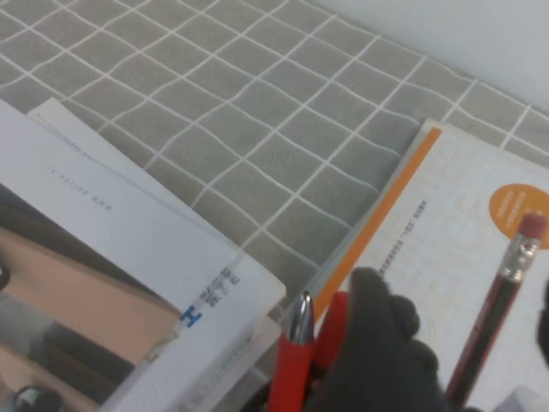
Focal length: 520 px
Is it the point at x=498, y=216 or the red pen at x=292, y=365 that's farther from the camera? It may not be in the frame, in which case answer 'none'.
the point at x=498, y=216

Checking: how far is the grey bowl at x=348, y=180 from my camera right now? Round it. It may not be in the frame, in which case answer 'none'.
none

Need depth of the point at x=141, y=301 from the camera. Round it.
0.28 meters

